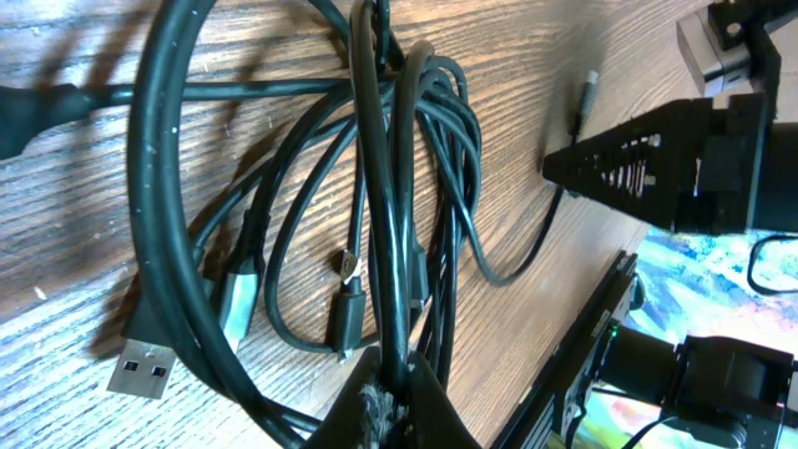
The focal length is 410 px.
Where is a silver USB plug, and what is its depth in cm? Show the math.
Pixel: (141, 373)
Edges: (136, 396), (147, 343)
Size in pixels = √((147 − 136)² + (396 − 343)²) = 54 px
Actual size ≈ 1.4 cm
Depth = focal length × actual size / size in pixels = 410 × 1.4 / 54 = 10.6 cm
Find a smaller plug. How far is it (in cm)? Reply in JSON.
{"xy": [346, 313], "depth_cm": 14.8}
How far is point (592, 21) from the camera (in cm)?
26.8
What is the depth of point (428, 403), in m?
0.066
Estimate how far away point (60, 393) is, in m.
0.092
